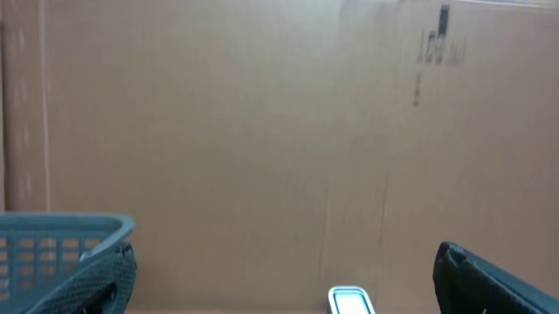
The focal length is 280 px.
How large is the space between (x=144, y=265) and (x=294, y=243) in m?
0.363

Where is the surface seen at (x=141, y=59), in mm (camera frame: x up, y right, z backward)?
(219, -312, -627)

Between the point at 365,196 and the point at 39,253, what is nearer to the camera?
the point at 39,253

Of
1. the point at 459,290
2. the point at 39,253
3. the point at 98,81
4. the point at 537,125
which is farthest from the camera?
the point at 537,125

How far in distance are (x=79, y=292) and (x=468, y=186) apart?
2.625 feet

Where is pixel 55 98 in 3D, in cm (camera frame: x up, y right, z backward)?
(13.3, -50.6, -62.9)

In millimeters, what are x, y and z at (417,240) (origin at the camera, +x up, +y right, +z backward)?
(-203, 338, -697)

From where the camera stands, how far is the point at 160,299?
682 mm

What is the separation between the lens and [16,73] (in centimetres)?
62.1

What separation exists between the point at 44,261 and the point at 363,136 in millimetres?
664

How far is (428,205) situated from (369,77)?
0.342 metres

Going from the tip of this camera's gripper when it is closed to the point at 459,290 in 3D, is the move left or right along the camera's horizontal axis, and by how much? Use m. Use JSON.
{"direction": "right", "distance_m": 0.048}

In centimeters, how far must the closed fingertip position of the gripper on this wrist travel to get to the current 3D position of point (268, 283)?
65.6

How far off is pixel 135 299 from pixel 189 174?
33.4 centimetres

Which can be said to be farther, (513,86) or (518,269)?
(518,269)

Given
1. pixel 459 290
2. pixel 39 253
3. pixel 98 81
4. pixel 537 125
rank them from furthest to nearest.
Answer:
pixel 537 125
pixel 98 81
pixel 39 253
pixel 459 290

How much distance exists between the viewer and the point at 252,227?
26.59 inches

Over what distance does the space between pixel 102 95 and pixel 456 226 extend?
893 mm

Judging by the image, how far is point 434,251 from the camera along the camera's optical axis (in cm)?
70.2

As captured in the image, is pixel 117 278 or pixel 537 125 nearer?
pixel 117 278

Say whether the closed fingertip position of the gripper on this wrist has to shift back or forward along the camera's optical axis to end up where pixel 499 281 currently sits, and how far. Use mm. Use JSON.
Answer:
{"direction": "back", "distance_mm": 29}

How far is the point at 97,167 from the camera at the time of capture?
646mm

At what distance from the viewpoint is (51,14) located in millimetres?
612

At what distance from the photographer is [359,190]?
677mm

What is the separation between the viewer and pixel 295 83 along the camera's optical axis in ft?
2.113

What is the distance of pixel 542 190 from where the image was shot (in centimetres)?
69.6

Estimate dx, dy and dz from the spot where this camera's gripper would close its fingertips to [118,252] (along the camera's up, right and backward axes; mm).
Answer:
(5, -48, 10)
